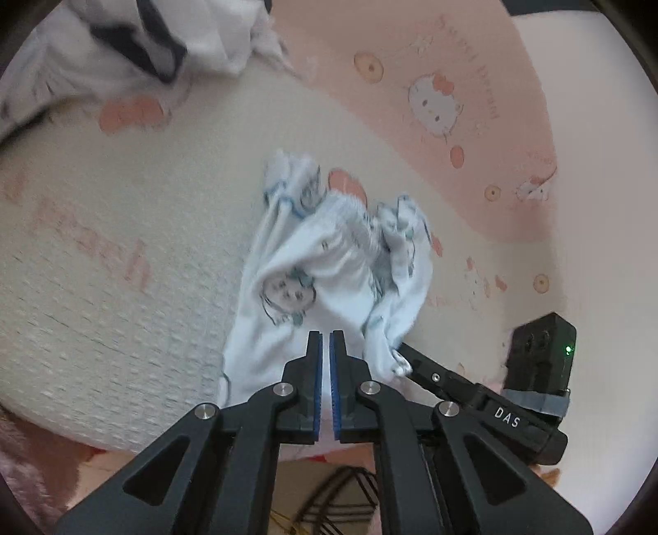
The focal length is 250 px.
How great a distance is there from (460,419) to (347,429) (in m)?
0.035

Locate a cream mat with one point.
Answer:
(123, 288)

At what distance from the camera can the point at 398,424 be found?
6.2 centimetres

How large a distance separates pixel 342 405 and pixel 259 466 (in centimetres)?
3.5

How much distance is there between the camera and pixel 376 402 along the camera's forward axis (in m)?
0.072

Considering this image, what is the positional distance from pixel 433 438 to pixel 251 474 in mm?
54

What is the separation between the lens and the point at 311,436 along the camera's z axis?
0.065 metres

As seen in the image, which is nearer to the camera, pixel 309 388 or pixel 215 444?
pixel 215 444

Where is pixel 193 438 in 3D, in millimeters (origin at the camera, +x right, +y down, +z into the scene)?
(-37, 45, 52)

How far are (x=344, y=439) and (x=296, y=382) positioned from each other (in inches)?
1.11

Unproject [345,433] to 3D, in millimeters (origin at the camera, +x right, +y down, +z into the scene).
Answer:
(6, 48, 65)

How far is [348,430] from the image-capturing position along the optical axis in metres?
0.065

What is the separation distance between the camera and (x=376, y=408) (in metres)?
0.070

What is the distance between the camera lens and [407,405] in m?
0.071

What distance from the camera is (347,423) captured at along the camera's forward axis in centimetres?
6.7

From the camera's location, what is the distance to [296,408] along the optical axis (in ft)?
0.242
